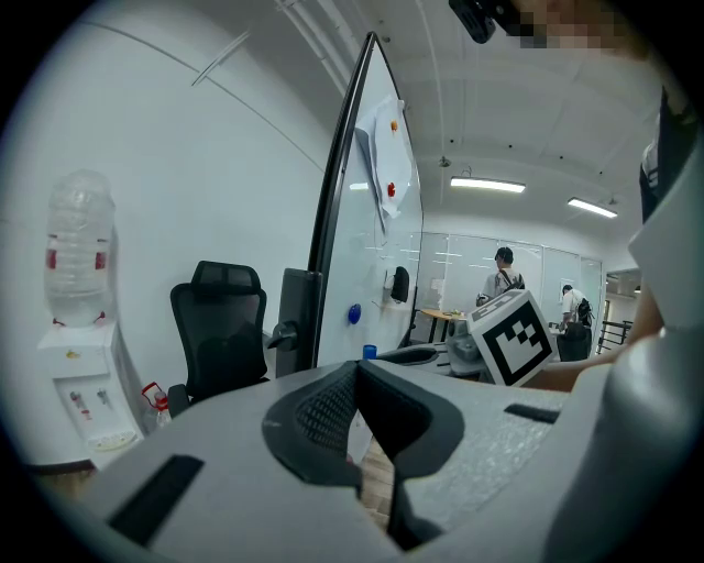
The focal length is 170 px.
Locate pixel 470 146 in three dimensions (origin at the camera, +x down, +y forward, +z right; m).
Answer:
(-2.372, 2.099, 2.078)

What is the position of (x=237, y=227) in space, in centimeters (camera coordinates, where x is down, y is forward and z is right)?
(-31.8, 85.0, -68.9)

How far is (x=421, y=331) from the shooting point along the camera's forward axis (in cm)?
299.6

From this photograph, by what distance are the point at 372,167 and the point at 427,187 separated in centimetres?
392.5

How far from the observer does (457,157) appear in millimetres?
2404

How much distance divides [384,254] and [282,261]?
1.075 meters

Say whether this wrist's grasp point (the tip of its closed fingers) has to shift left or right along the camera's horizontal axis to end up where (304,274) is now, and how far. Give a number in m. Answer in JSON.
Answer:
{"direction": "left", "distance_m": 0.048}

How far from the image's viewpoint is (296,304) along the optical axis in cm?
13.3

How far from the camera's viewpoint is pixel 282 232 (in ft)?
3.880

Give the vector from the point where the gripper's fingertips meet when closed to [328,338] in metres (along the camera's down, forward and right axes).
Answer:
(0.013, 0.075, -0.036)

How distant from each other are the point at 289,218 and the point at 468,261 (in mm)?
3448

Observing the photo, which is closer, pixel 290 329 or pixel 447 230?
pixel 290 329

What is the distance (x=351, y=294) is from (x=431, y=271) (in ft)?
11.690

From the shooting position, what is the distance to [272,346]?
12.5 cm

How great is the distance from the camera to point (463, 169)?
2537 millimetres

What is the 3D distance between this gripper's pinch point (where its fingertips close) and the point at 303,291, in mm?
69

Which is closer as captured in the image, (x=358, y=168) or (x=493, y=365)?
(x=493, y=365)

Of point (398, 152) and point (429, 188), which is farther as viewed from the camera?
point (429, 188)

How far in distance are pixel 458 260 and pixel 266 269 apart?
351.0 cm

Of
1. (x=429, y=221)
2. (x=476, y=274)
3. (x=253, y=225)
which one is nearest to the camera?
(x=253, y=225)

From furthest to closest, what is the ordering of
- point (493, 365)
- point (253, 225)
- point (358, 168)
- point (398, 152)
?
1. point (253, 225)
2. point (398, 152)
3. point (358, 168)
4. point (493, 365)

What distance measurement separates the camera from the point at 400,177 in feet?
1.201

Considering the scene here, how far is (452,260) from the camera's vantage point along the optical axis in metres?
3.199

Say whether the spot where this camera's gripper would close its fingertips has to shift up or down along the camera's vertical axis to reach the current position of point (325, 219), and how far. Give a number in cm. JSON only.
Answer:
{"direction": "up", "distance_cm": 11.1}

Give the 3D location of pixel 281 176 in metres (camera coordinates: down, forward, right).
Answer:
(-0.784, 1.078, -0.540)

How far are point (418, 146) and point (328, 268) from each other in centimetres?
358.3

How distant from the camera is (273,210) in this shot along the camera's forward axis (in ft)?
3.529
